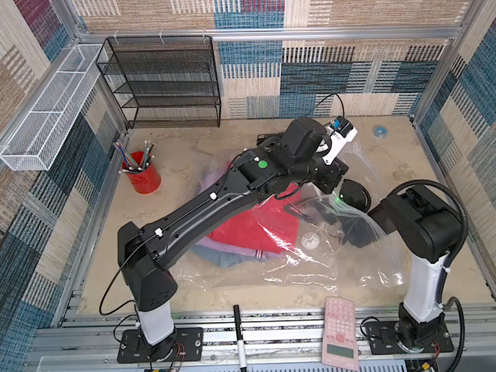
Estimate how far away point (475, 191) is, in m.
0.948
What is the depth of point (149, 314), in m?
0.478
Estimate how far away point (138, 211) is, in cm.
99.3
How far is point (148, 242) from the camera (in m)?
0.438
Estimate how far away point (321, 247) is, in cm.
85.1
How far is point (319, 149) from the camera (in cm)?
53.7
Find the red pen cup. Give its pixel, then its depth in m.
(147, 181), 0.986 m
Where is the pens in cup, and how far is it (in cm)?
(146, 156), 94.0 cm
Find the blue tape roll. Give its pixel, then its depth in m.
(380, 132), 1.185 m
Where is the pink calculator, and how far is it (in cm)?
(340, 317), 77.4 cm
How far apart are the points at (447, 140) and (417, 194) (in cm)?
62.1
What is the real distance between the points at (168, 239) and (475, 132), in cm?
95.3
